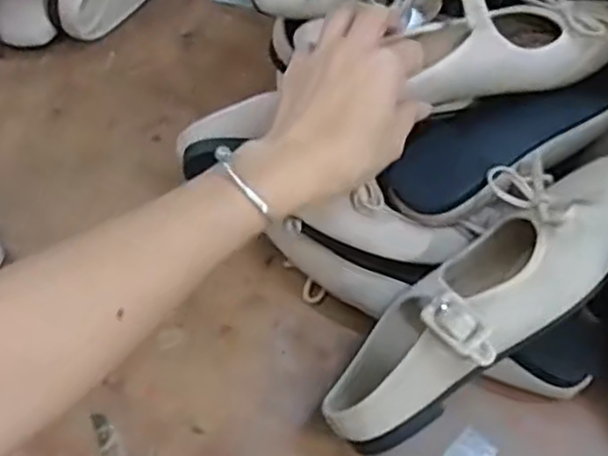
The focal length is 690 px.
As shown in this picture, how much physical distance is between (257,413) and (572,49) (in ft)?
1.037

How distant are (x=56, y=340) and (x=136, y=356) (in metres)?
0.192

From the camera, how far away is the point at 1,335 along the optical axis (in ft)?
0.865

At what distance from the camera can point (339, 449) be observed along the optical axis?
44.8 cm

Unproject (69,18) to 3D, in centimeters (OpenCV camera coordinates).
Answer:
(-20.0, -17.8, 56.2)

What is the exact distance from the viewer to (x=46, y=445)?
1.431ft

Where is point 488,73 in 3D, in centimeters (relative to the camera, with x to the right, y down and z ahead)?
(11.6, -10.0, 45.3)

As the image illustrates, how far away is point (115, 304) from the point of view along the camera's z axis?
0.292 metres

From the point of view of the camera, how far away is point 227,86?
0.595m

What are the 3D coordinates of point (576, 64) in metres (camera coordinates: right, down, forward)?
(0.182, -0.111, 0.481)

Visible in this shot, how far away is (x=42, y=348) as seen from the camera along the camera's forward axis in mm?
273

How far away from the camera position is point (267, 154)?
357 millimetres

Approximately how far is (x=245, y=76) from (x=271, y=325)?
0.764 ft

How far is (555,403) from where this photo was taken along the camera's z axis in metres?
0.476

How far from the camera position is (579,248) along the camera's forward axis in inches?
16.25
